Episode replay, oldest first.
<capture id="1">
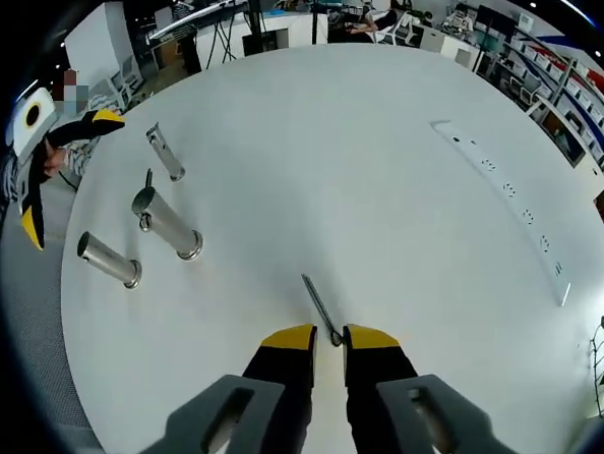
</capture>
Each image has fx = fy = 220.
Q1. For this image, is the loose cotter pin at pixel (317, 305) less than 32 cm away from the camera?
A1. Yes.

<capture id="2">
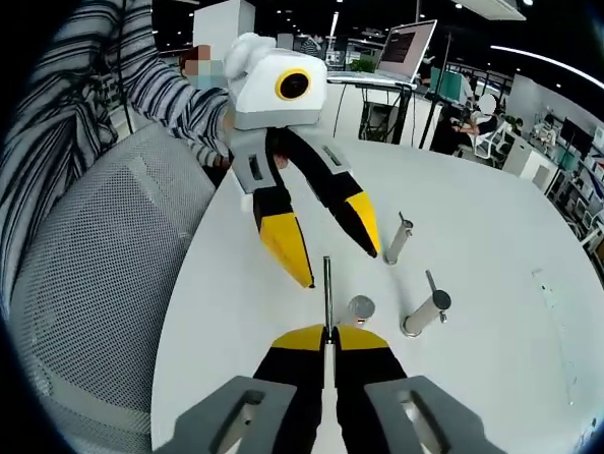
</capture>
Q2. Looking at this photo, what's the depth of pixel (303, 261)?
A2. 12.3 cm.

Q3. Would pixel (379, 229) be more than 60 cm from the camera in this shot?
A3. No.

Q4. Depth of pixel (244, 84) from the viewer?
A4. 12.5 cm.

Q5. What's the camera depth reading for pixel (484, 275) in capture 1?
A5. 13.2 cm.

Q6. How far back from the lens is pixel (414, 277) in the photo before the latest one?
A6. 13.9 cm.

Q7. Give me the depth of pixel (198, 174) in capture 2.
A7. 32.7 cm.

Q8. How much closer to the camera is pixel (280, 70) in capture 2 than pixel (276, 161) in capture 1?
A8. 8.0 cm.

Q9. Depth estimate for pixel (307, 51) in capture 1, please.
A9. 40.2 cm.

